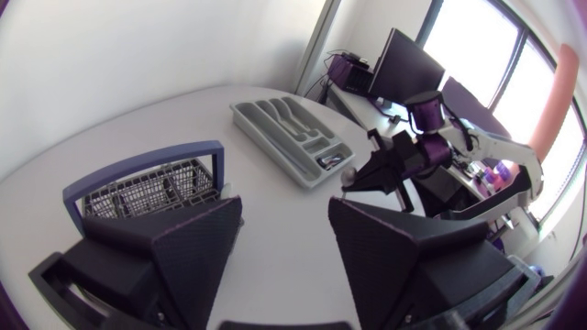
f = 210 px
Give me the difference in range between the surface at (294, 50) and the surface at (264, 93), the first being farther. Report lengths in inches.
11.2 inches.

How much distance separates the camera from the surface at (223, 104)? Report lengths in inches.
I'd say 28.3 inches.

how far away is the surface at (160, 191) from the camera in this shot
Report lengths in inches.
It's 10.3 inches away.

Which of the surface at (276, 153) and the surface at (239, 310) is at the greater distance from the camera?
The more distant is the surface at (276, 153).

